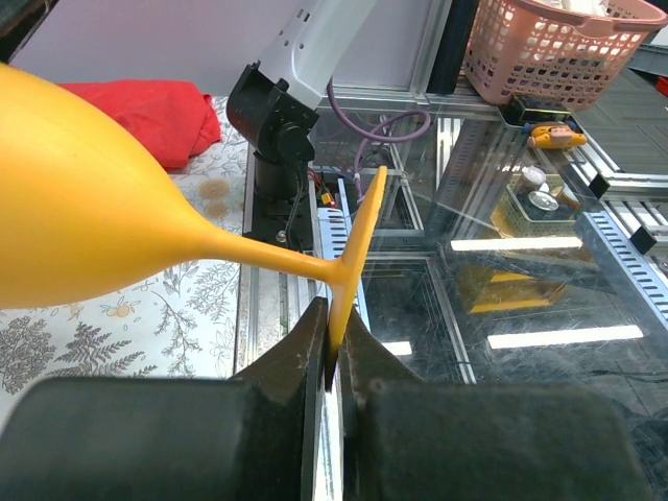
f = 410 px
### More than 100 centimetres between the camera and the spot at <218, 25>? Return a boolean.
false

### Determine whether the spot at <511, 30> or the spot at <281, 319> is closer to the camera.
the spot at <281, 319>

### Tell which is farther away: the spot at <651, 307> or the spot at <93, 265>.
the spot at <651, 307>

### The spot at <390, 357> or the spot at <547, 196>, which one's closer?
the spot at <390, 357>

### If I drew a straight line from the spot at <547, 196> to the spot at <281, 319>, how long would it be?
about 43.5 centimetres

